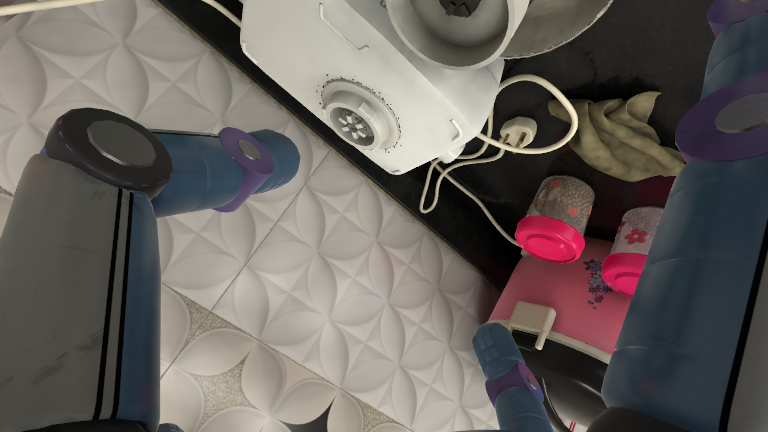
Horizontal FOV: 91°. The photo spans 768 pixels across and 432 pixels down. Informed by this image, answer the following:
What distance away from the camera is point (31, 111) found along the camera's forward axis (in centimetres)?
44.4

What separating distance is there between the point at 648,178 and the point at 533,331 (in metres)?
0.239

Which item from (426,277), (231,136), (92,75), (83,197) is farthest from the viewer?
(426,277)

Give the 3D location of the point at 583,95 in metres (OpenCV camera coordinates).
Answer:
(0.216, -0.130, 0.407)

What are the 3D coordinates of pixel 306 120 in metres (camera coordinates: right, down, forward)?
(-0.122, -0.150, 0.592)

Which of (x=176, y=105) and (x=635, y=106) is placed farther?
(x=176, y=105)

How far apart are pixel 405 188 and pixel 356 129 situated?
0.858 feet

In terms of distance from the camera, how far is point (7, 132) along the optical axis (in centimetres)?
43.2

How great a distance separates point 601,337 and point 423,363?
28.7cm

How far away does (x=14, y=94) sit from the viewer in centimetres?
43.9

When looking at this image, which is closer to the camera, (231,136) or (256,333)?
(231,136)

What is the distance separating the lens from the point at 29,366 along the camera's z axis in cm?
4.7

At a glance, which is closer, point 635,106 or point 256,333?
point 635,106

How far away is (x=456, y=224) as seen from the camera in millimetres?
707

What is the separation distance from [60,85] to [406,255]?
0.531 metres

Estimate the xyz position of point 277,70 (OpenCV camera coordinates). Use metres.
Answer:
(-0.120, -0.164, 0.424)

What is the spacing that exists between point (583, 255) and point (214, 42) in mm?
619

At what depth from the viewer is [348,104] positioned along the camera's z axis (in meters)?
0.378

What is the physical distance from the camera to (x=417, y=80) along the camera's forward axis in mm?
328

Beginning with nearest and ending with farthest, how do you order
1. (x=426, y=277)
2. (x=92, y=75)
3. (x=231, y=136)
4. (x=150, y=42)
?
(x=231, y=136), (x=92, y=75), (x=150, y=42), (x=426, y=277)

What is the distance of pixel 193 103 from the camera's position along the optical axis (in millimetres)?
529

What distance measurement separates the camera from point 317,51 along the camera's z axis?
1.191 ft

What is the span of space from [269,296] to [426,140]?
0.324m
